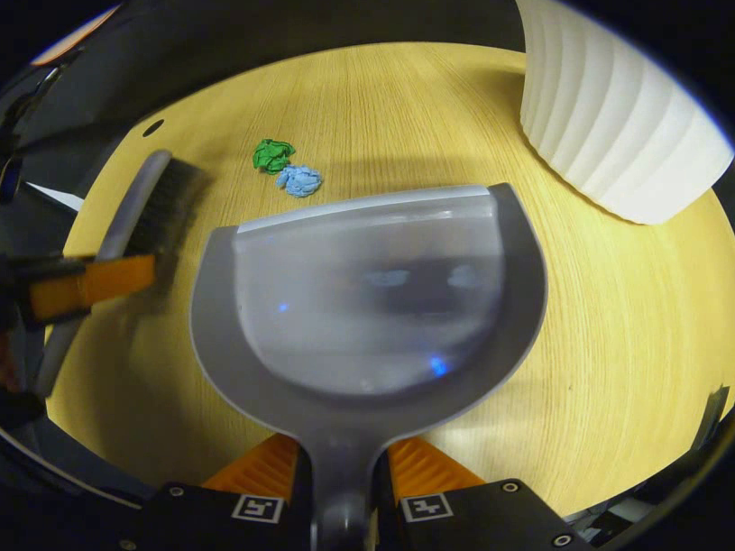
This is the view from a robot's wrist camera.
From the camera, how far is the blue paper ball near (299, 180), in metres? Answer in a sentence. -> The blue paper ball near (299, 180) appears at a camera distance of 0.218 metres.
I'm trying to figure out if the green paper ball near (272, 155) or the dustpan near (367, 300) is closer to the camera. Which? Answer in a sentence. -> Of the green paper ball near (272, 155) and the dustpan near (367, 300), the camera is closer to the dustpan.
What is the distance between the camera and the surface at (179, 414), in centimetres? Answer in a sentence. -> Seen from the camera, the surface at (179, 414) lies at a depth of 17.1 centimetres.
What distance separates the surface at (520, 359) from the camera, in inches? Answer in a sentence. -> The distance between the lens and the surface at (520, 359) is 4.6 inches.
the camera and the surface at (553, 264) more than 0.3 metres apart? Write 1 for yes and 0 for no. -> 0
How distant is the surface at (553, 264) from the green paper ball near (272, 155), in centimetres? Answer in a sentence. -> As the crow flies, the green paper ball near (272, 155) to the surface at (553, 264) is 25.3 centimetres.
